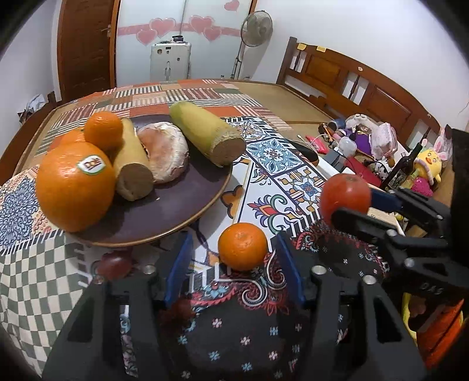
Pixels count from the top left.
Prompt: Point to the brown plate, then give the depth in centimetres. Not visible? Then just say "missing".
Response: <176, 217>, 12.4 cm

Prompt: What's the grasp width for the small mandarin @ <242, 245>? Answer in centimetres. Not visible? Then just say "missing".
Response: 3.3

